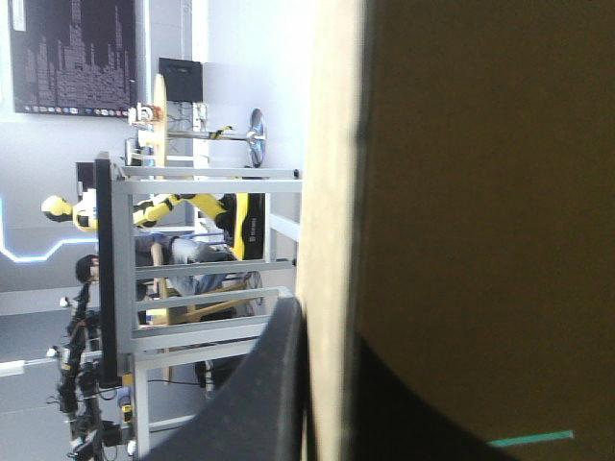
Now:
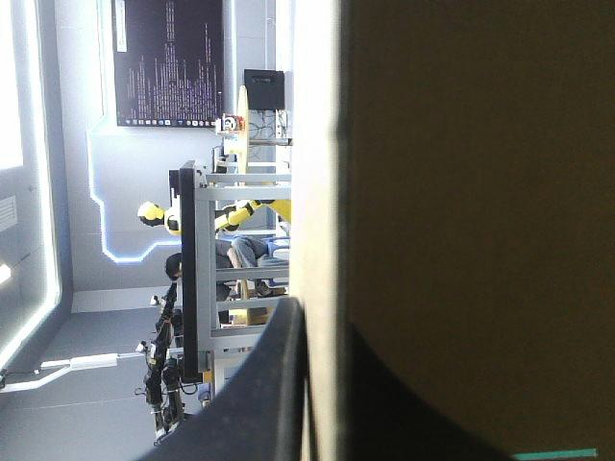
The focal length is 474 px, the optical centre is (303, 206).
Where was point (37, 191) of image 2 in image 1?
out of view
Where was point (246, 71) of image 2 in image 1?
[161, 60]
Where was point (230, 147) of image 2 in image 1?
[145, 139]
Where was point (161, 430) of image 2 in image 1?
[78, 440]
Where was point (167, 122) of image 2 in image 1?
[73, 110]
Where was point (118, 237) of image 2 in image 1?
[19, 235]
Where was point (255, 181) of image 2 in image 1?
[173, 175]
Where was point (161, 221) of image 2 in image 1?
[70, 217]
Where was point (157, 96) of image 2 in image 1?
[61, 82]
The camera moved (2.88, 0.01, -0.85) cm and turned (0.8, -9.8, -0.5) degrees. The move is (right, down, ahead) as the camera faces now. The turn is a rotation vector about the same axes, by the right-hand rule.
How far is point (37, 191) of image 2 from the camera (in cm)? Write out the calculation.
Same point in image 1: out of view, so can't triangulate
Depth ≈ 483.7 cm
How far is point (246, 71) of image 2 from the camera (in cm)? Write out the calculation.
Same point in image 1: (161, 60)
Lens distortion: small
With the camera's turn undone = (161, 60) rotated by (-0.8, 9.8, 0.5) degrees = (247, 71)
Disparity in x = 247 - 246 = 1 px, too small to triangulate
Depth ≈ 541.0 cm
